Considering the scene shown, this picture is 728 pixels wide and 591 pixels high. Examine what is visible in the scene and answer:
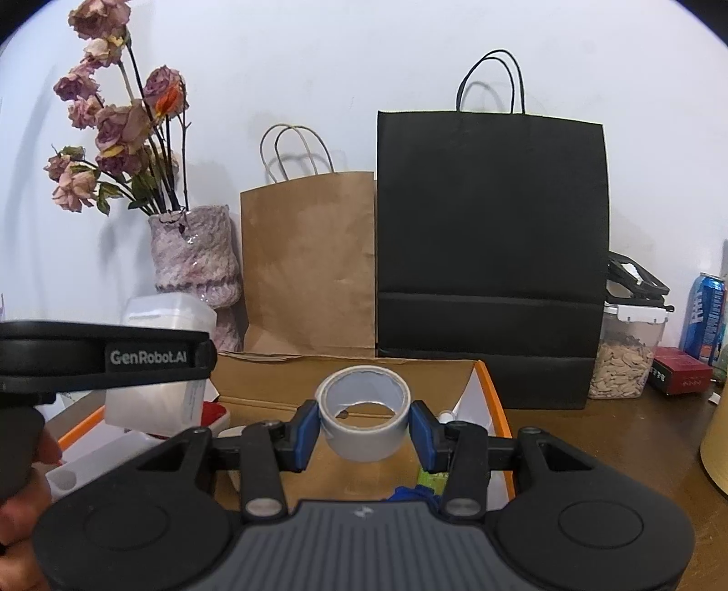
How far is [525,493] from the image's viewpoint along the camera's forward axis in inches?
2.22

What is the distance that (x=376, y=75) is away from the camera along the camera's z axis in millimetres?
382

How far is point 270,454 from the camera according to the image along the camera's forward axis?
3.12 inches

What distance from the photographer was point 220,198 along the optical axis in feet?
1.62

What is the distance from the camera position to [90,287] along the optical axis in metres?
0.64

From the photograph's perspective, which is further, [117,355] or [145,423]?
[145,423]

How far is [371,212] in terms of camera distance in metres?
0.40

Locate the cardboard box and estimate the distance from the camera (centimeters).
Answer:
(288,386), 37.1 centimeters

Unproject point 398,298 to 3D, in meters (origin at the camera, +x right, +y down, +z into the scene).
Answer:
(0.036, -0.032, 0.363)

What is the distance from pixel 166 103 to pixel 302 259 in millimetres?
258

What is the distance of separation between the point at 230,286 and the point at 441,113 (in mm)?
362

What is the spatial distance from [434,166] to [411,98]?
16.5 cm

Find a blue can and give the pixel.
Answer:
(708, 313)

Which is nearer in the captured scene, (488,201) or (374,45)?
(488,201)

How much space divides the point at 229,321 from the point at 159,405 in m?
0.34

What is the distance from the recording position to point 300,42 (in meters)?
0.38

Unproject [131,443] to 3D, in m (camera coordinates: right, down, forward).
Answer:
(-0.175, 0.086, 0.197)

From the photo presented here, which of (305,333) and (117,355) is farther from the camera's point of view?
(305,333)

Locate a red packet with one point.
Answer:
[680,375]

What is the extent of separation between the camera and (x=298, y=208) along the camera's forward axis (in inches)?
16.33
